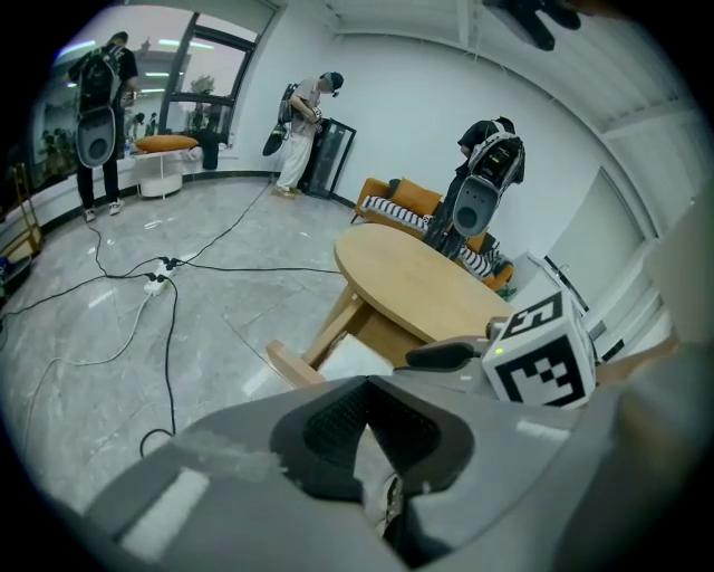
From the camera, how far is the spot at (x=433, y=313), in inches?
11.7 in.
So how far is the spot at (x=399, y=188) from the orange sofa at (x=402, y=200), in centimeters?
15.1 cm.
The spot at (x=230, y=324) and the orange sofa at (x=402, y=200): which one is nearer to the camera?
The spot at (x=230, y=324).
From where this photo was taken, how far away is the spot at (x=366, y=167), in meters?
1.933 m.
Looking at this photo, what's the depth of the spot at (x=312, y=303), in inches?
30.6 in.
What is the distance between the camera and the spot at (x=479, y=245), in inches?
62.4 in.
